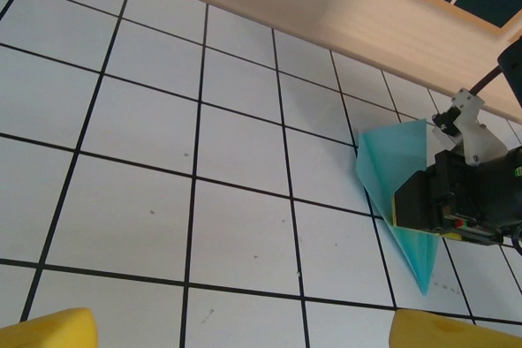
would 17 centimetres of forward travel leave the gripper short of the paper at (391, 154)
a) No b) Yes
b
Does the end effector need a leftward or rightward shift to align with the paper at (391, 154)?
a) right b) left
a
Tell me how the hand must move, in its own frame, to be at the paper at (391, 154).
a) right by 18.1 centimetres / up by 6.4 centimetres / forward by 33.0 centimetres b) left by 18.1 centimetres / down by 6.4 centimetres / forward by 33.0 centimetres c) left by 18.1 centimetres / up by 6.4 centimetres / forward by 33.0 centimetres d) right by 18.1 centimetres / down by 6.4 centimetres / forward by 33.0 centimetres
d
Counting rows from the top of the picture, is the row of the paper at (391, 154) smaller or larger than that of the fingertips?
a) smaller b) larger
a
